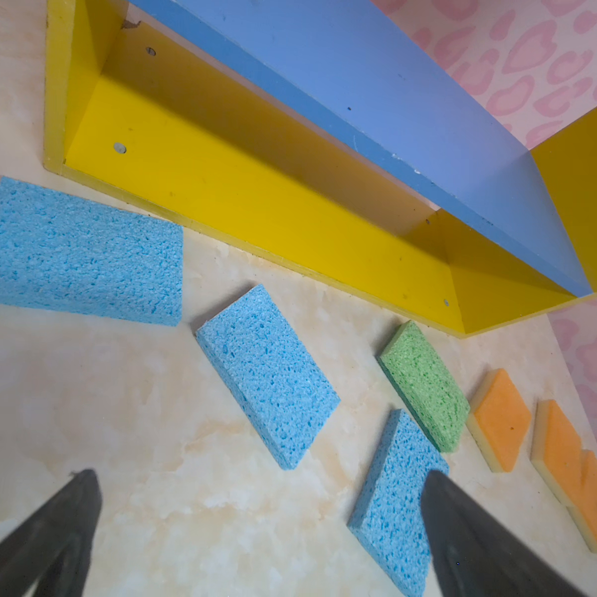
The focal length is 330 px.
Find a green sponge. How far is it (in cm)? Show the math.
Position in the image: (421, 378)
Opposite edges: (394, 336), (459, 438)
Span in the image = √((459 − 394)² + (438 − 336)²) = 121 px
Physical span ≈ 12.0 cm
Depth = focal length × physical span ÷ span in the image = 330 × 12.0 ÷ 121 = 32.7 cm
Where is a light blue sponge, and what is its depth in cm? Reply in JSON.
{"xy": [384, 523], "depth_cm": 26.8}
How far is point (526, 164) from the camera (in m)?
0.398
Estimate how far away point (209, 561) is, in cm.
20.7
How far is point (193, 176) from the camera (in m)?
0.298
